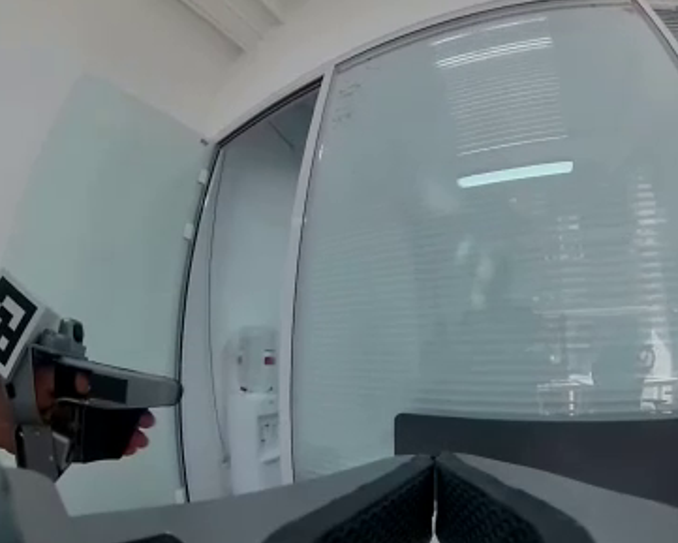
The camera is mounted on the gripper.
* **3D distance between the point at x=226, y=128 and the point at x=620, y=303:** 81.9 in
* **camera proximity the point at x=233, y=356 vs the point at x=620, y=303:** the point at x=620, y=303
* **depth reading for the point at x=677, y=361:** 10.4 in
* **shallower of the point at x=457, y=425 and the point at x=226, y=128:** the point at x=457, y=425
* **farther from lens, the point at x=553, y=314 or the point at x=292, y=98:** the point at x=292, y=98
